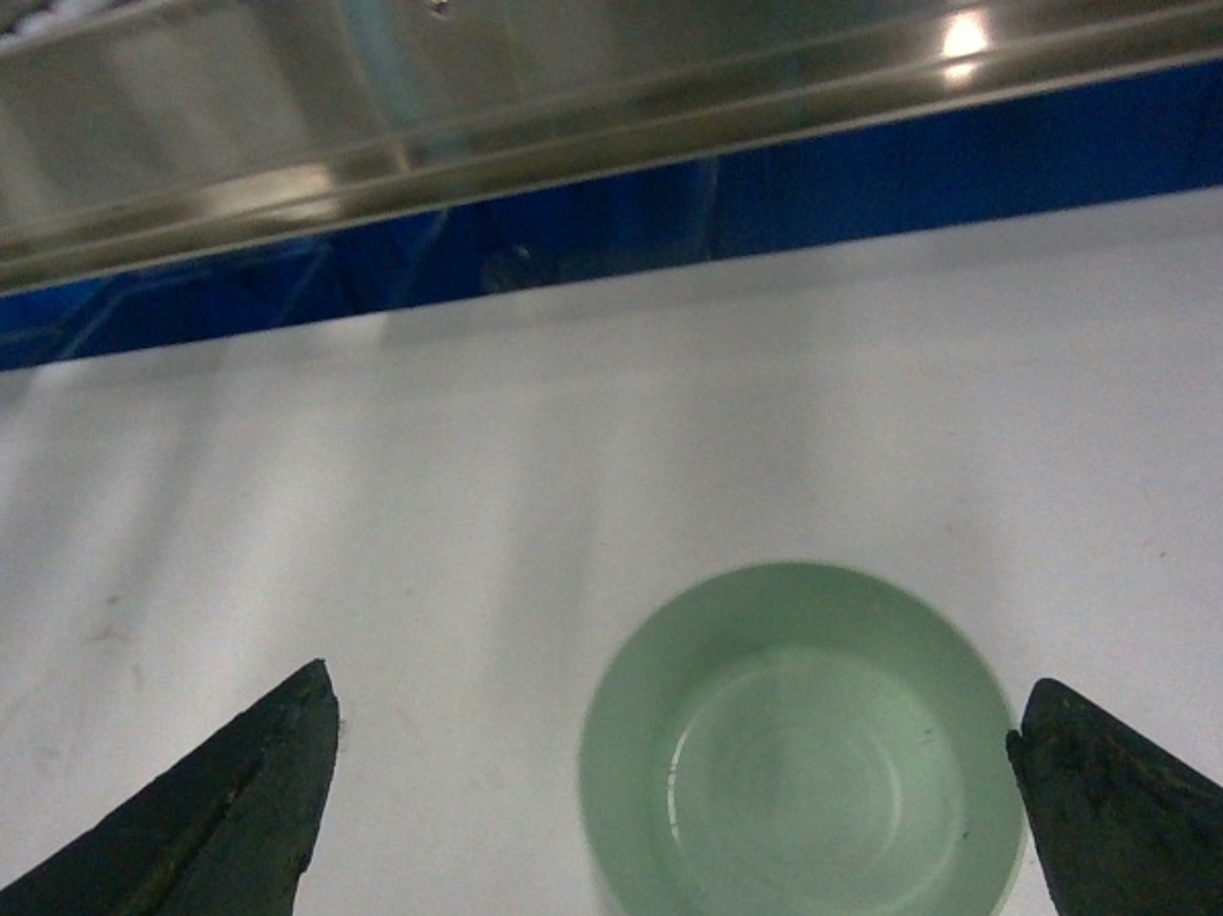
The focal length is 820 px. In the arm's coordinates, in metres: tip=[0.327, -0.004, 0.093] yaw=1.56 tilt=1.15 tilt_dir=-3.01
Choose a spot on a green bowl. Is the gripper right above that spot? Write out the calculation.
Green bowl: at (802, 810)
Where the gripper would land: (809, 911)
Error right in the image ≈ 0.001 m
Error up in the image ≈ 0.028 m
Image right, in the arm's axes = (cos(yaw), sin(yaw)) = (cos(1.56), sin(1.56)) = (0.011, 1.000)
Image up, in the arm's axes = (-sin(yaw), cos(yaw)) = (-1.000, 0.011)
Move = error right × image right + error up × image up = 0.001 × (0.011, 1.000) + 0.028 × (-1.000, 0.011) = (-0.028, 0.001) m
Goal = tip + move = (0.327, -0.004) + (-0.028, 0.001) = (0.299, -0.003) m
Length of the move = √((-0.028)² + 0.001²) = 0.028 m
Lined up (within 0.02 m)? 0.028 ≥ 0.02, so no
